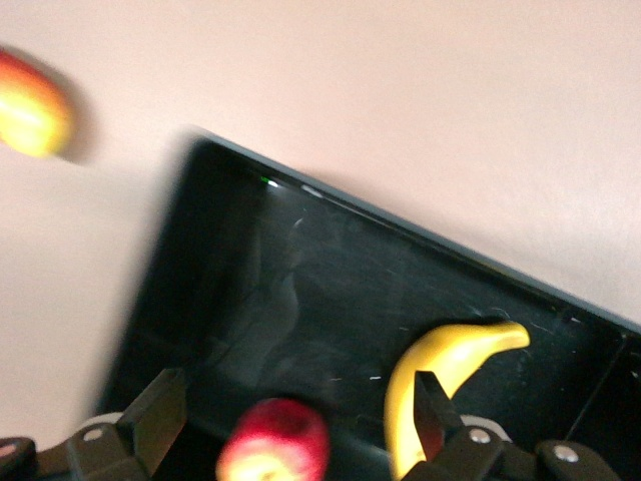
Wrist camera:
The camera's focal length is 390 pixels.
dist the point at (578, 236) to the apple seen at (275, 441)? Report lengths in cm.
Approx. 25.1 centimeters.

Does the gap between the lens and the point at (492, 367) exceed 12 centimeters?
Yes.

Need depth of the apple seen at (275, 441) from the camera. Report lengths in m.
Approx. 0.253 meters.

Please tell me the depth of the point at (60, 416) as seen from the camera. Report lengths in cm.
Approx. 34.9 centimeters.

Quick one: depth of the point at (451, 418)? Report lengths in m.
Approx. 0.117 meters.

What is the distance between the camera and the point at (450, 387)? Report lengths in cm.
Approx. 26.5 centimeters.

